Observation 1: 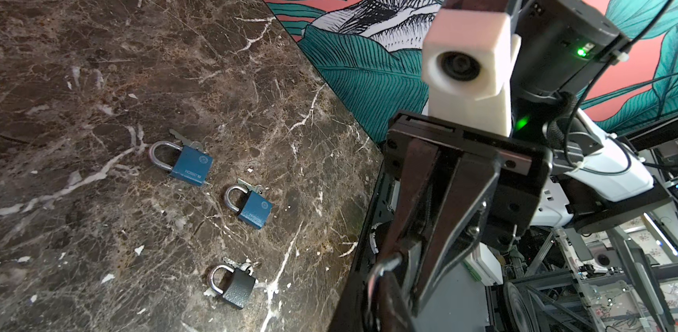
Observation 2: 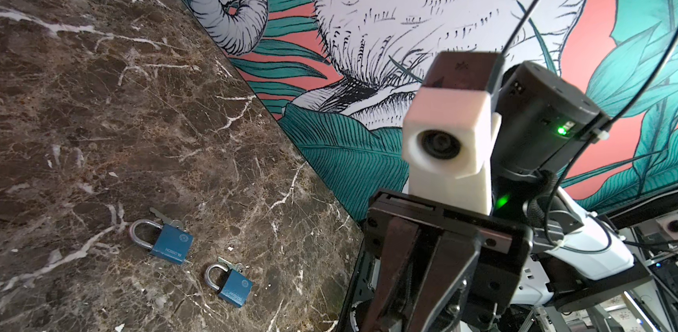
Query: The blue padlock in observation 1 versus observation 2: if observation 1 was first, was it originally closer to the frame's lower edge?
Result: No
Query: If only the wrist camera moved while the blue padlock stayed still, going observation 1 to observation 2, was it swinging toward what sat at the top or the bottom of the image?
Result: The top
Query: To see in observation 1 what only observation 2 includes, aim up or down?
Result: Up
